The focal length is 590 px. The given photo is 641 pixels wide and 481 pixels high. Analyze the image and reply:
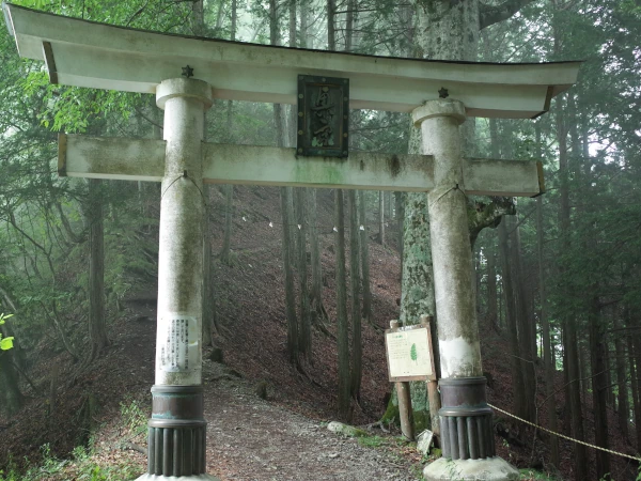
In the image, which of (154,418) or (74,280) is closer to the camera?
(154,418)

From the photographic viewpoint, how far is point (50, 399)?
11.5 metres

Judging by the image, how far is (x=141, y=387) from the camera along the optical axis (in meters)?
10.5

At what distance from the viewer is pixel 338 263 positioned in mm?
12774

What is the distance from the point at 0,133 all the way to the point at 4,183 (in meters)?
0.99

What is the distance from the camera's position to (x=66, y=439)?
33.5 ft

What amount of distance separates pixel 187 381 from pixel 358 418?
316 inches

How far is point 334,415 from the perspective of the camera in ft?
39.8

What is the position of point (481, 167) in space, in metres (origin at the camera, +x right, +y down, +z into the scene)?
(1.72, -0.79, 6.53)

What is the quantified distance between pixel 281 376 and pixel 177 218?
8845mm

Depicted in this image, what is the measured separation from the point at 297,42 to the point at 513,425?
12614 mm

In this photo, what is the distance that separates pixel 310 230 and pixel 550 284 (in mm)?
6660

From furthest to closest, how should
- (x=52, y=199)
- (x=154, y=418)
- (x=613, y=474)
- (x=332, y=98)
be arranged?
(x=613, y=474) → (x=52, y=199) → (x=332, y=98) → (x=154, y=418)

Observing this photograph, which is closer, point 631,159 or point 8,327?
point 8,327

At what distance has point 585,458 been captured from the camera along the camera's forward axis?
15.2 m

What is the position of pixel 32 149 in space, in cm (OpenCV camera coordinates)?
(-611, -194, 1223)

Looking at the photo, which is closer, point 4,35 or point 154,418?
point 154,418

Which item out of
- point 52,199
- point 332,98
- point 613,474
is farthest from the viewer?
point 613,474

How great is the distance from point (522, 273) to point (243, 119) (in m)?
10.7

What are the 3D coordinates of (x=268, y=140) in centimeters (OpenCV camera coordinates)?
(-223, -429, 2542)

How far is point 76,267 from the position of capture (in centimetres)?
1552

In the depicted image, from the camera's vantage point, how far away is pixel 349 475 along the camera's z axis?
22.6 feet

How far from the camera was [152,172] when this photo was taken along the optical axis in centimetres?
547
